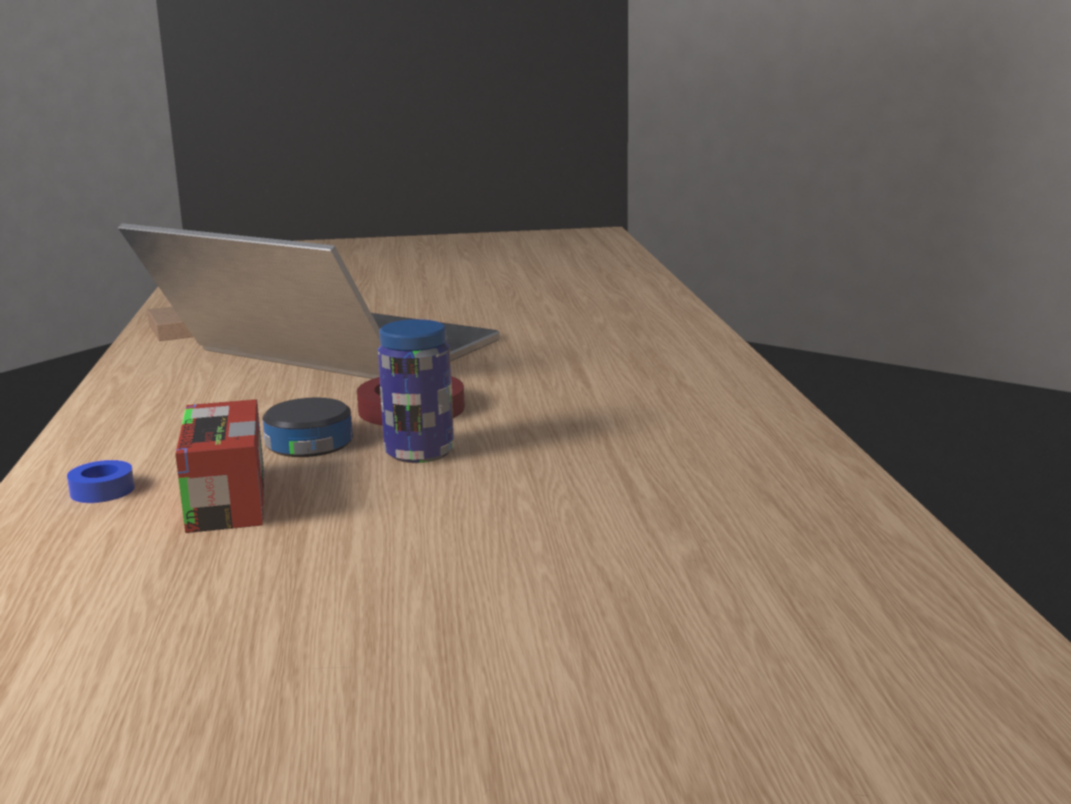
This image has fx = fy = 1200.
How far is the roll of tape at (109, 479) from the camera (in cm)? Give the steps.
Real size: about 5.4 cm
Opposite edges: (69, 486), (133, 476)
Size in pixels = sqrt((133 - 69)^2 + (486 - 476)^2) = 65 px
Depth = focal length * real size / size in pixels = 1200 * 5.4 / 65 = 99.7 cm
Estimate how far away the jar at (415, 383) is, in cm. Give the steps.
Real size: about 13.1 cm
Opposite edges: (411, 320), (421, 462)
Size in pixels = sqrt((421 - 411)^2 + (462 - 320)^2) = 142 px
Depth = focal length * real size / size in pixels = 1200 * 13.1 / 142 = 110.7 cm
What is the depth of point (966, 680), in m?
0.744
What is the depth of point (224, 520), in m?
0.981
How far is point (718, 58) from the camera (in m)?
4.488
